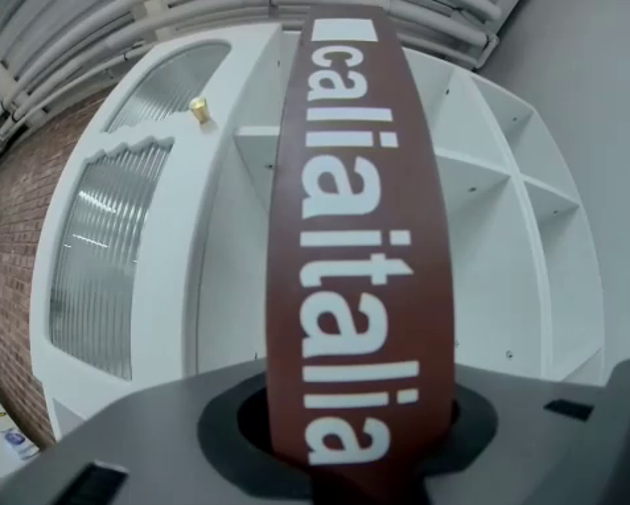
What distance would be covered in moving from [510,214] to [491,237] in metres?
0.051

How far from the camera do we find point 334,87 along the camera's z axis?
70 millimetres

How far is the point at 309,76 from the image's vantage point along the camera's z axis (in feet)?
0.239

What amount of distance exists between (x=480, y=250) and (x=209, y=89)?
48.1 centimetres

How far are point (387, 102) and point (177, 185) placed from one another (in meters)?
0.185

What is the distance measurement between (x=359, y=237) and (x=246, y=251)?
24.6cm

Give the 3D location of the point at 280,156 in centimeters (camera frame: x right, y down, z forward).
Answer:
(-1.2, -3.3, 6.6)

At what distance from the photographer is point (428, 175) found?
0.058 meters

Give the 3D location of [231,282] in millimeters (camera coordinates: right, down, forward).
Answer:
(-97, 34, 227)

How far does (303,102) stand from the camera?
0.070 m

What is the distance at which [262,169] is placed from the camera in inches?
10.07

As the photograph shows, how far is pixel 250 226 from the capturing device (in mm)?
289

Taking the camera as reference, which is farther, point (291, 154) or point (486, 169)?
point (486, 169)

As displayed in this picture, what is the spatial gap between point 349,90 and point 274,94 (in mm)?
368

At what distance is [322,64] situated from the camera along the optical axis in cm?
7.4

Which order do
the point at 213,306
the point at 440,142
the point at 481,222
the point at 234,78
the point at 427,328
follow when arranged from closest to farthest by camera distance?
the point at 427,328
the point at 213,306
the point at 234,78
the point at 481,222
the point at 440,142

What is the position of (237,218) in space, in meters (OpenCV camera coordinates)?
(-0.095, -0.040, 0.237)

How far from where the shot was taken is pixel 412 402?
4.6 cm

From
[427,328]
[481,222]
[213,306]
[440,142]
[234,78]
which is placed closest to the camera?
[427,328]

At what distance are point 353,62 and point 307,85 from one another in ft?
0.092

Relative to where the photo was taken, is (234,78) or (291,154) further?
(234,78)

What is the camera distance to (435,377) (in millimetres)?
46

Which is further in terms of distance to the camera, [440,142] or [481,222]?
[440,142]
